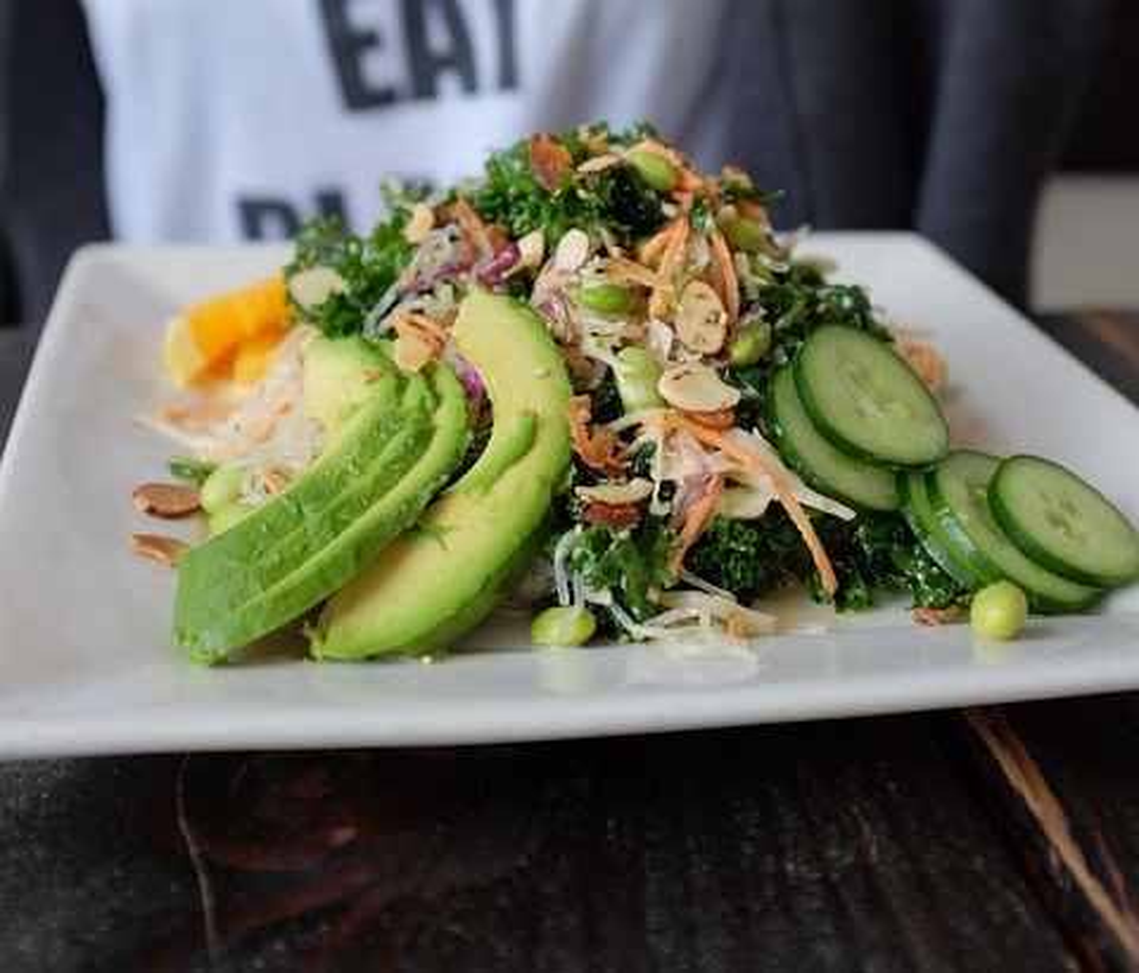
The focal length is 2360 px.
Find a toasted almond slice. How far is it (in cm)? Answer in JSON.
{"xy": [696, 388], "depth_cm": 55.8}
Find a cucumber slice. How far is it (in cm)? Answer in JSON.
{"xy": [990, 537], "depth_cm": 54.6}
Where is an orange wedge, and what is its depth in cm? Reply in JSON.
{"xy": [224, 331], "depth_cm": 68.3}
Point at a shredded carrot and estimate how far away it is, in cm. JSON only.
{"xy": [774, 480], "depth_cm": 54.9}
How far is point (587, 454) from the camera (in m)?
0.544
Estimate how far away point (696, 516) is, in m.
0.542
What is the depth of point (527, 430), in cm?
54.1
